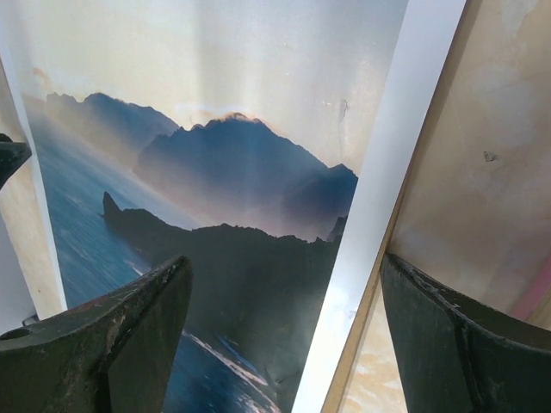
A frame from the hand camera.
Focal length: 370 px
Which of the spot at <482, 251> and the spot at <103, 144> is at the front, depth-wise?
=> spot at <482, 251>
Please tell me the depth of the spot at <119, 67> as seen from the camera. Use cm. Leave out the unit.
=> 20.3
camera to the spot at <312, 354> distance pls
Use cm. Leave out the unit.
=> 19.6
What is the distance between the camera and the spot at <167, 335> in cm? Leave out the unit.
=> 12.1
Along the optical axis, what's the offset from the spot at <387, 295> to the spot at <153, 157> in cm? Leave out the unit.
=> 7.8
Tell me the distance between the spot at <482, 251> and the spot at <312, 354>. Use cm. Leave out the unit.
=> 10.9
